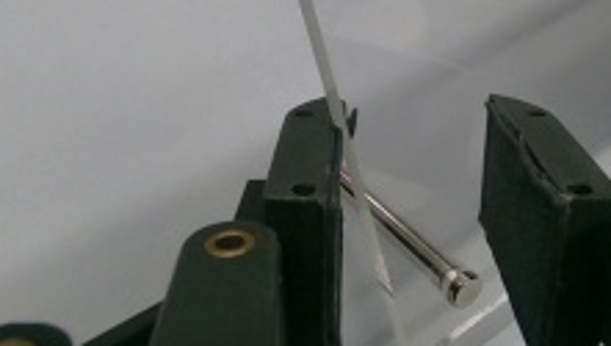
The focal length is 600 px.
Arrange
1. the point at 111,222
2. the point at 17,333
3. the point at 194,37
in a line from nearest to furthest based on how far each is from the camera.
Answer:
the point at 17,333 → the point at 111,222 → the point at 194,37

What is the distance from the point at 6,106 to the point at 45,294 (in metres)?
0.061

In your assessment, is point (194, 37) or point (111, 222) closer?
point (111, 222)

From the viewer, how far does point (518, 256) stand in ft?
0.297

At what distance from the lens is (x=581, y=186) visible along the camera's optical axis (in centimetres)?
7.7

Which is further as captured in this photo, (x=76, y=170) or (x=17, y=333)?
(x=76, y=170)

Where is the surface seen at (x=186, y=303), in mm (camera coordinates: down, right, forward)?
(14, -12, 66)

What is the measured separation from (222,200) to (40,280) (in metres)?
0.047

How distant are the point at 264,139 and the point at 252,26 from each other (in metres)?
0.044

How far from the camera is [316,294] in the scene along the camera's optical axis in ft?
0.271

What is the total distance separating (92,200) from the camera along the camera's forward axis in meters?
0.163

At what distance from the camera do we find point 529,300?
8.7 cm

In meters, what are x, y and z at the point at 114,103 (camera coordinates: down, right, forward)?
(-0.020, -0.055, 0.178)

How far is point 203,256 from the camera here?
0.073 meters

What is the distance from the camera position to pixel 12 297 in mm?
151

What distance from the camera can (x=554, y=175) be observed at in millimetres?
79
